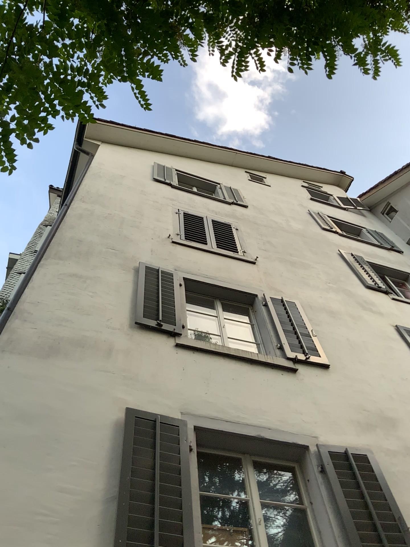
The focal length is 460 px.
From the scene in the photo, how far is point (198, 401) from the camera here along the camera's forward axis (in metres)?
4.17

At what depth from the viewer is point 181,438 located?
3.65m

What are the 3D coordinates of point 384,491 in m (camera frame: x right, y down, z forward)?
(1.53, 1.88, 3.92)

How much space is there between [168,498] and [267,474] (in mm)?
1323

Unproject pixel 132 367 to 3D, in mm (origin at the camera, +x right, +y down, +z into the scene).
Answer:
(-686, 887, 4266)

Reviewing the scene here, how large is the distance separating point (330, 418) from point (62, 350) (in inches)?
105

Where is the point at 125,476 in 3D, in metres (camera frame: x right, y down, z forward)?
(-0.57, 1.45, 3.25)

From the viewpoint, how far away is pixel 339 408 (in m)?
4.72

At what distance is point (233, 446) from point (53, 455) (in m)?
1.54

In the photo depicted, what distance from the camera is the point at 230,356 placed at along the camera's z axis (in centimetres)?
491

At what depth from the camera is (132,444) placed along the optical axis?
3.47 metres

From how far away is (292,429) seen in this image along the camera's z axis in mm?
4215

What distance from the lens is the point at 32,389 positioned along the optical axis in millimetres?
3688

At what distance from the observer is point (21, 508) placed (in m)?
2.88

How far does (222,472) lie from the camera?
4078 mm
